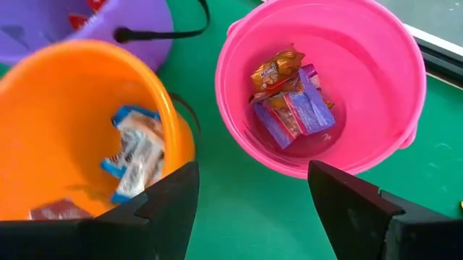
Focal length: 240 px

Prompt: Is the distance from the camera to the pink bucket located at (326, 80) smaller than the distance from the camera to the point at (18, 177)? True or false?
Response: false

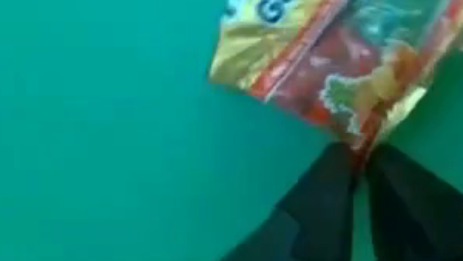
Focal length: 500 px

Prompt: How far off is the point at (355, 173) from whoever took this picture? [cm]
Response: 9.6

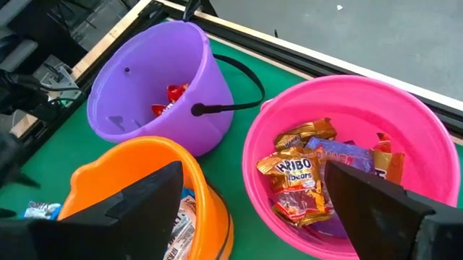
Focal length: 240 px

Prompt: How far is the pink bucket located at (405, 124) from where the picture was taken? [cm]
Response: 19.4

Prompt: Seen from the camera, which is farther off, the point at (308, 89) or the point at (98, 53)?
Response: point at (98, 53)

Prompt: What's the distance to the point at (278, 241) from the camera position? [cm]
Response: 27.0

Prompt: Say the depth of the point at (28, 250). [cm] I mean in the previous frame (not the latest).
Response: 13.7

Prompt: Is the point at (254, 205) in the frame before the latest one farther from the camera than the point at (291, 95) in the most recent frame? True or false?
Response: false

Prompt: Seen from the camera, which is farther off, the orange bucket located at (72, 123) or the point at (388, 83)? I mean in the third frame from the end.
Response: orange bucket located at (72, 123)

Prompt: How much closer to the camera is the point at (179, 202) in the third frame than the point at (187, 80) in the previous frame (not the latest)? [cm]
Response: 2.4

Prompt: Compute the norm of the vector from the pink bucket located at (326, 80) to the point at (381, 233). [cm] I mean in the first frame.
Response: 23.2

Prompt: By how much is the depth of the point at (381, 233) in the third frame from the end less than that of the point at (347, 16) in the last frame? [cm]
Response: 141.3

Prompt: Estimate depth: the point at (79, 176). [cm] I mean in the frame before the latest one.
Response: 13.3

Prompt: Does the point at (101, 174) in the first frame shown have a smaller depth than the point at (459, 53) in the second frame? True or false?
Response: false

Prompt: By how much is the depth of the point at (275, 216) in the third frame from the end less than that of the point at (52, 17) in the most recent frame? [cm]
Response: 46.4

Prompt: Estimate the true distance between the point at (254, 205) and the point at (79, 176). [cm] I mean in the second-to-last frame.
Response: 4.5

